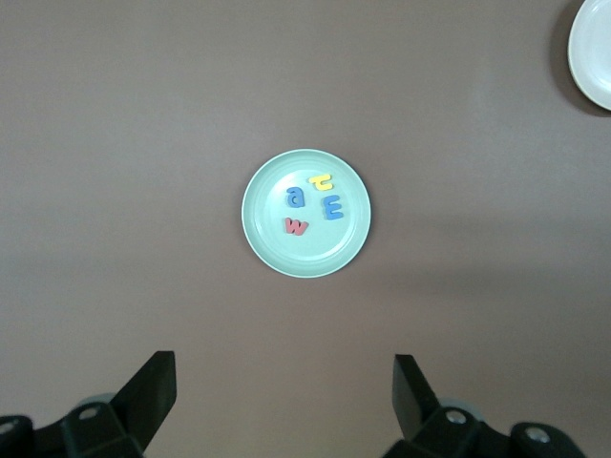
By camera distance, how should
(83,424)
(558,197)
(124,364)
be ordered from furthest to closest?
(124,364) → (558,197) → (83,424)

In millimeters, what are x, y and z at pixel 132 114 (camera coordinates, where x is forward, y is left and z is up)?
(589, 282, 191)

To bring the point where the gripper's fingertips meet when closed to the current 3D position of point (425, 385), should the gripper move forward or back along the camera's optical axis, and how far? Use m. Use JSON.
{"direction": "back", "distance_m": 0.040}

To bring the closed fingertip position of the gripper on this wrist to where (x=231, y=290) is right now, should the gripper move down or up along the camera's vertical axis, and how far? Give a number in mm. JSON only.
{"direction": "down", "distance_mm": 34}

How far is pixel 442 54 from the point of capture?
21.68 inches

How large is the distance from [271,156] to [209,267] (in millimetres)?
210

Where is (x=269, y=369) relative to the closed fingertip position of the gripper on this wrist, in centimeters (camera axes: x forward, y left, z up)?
(47.4, 5.7, -17.4)

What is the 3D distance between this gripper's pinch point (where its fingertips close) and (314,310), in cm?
45.9

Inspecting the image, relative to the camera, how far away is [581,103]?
0.550 m

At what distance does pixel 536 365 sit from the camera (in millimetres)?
612

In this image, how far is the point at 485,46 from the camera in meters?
0.546

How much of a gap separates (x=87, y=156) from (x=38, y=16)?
0.222 meters

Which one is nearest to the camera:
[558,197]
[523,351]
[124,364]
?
[558,197]

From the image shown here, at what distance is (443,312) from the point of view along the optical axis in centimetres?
60.7

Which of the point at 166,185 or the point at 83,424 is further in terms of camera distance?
the point at 166,185

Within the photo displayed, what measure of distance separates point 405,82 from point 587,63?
0.260 metres

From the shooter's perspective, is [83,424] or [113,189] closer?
[83,424]

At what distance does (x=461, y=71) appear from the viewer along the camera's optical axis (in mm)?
552

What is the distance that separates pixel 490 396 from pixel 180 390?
0.536m

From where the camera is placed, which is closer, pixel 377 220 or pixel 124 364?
pixel 377 220

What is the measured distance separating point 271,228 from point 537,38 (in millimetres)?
490

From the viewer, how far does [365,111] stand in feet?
1.864

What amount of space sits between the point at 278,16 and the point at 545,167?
0.470 m

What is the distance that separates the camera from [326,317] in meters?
0.619

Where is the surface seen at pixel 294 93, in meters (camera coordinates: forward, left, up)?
(0.570, 0.022, 0.216)

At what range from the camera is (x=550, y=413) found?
0.623 metres

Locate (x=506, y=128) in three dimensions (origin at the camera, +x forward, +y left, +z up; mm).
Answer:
(561, -302, 160)
